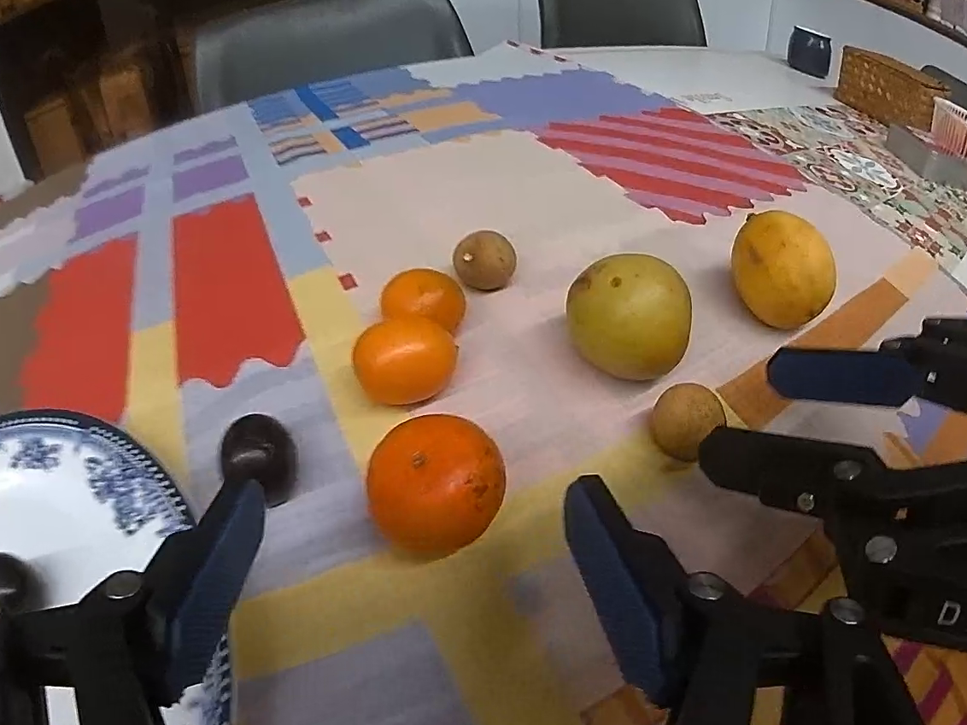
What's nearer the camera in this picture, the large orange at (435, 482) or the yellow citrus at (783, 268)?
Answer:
It looks like the large orange is nearer.
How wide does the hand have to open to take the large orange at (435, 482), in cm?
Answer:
My estimate is 3.9 cm.
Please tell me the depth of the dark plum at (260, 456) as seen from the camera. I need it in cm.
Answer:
16.1 cm, roughly.
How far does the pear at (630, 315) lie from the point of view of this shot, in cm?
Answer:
It's about 17.1 cm away.
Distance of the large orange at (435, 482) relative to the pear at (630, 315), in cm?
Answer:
Around 9.0 cm, point to point.
